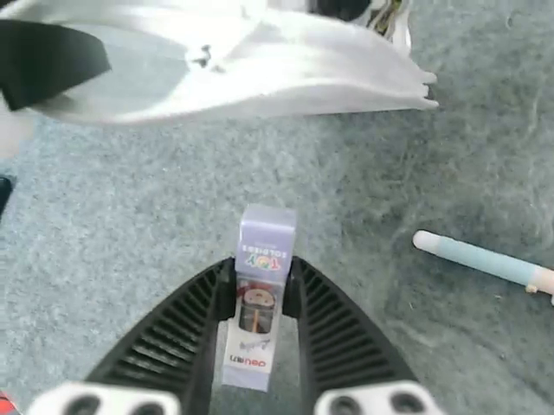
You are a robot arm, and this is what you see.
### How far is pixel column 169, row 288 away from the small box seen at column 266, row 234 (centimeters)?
My estimate is 21.9 centimeters.

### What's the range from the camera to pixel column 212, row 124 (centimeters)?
It's roughly 34.8 centimeters from the lens.

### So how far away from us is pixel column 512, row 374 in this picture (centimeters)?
Around 20.0 centimeters.

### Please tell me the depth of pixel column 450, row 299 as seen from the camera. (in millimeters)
223 millimeters, roughly.

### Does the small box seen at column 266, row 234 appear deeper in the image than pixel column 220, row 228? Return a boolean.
false

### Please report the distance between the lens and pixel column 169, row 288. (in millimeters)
Estimated at 314 millimeters.

